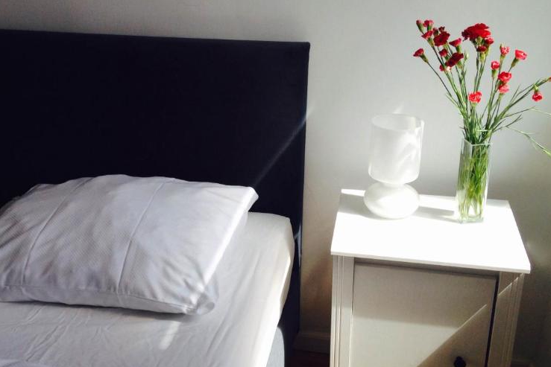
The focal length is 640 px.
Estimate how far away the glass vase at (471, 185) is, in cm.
153.8
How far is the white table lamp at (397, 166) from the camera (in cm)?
156.4
